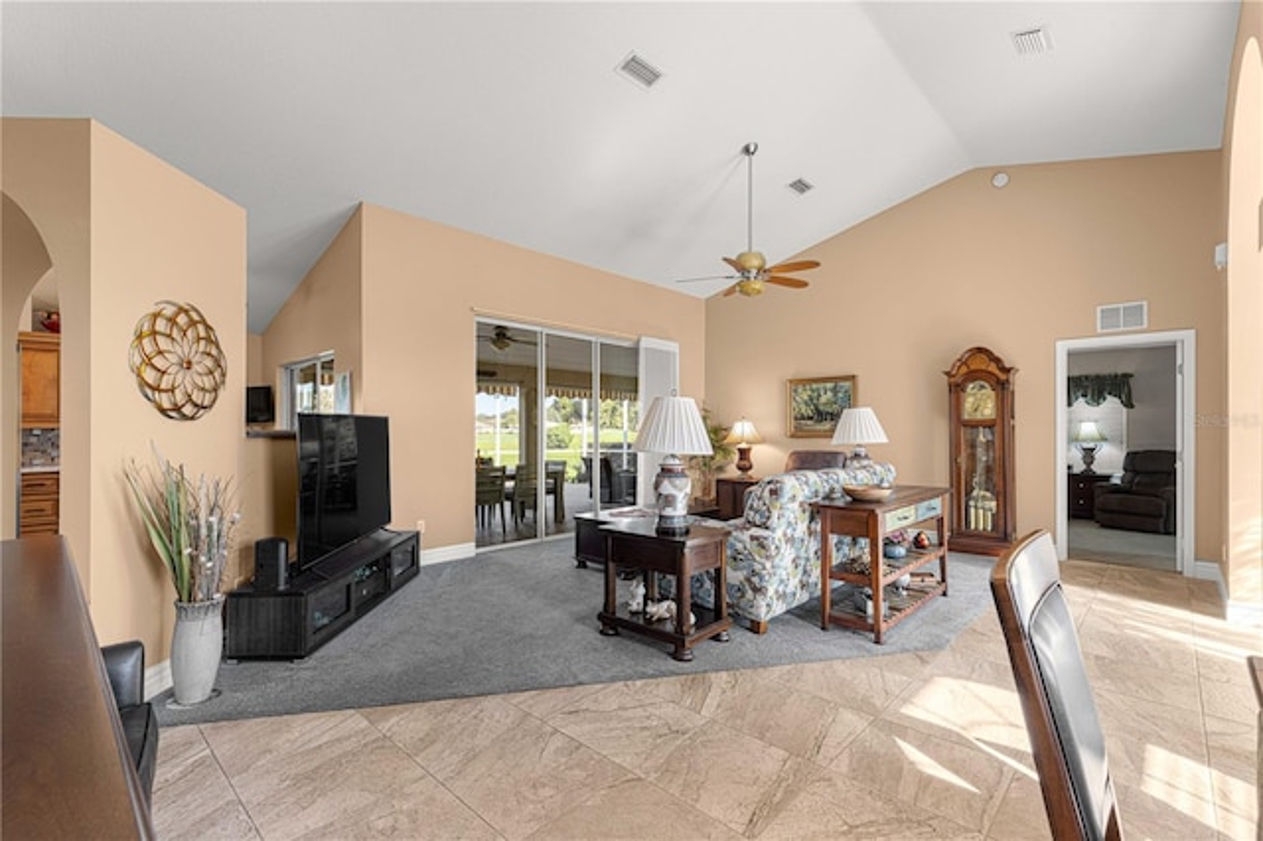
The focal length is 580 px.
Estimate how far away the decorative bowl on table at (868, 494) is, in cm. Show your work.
Opposite edges: (843, 492), (892, 492)
Physical size ≈ 28.7 cm
Size in pixels = 892 - 843 = 49 px
Distance from the camera = focal length · physical size / size in pixels = 580 · 28.7 / 49 = 339.7 cm
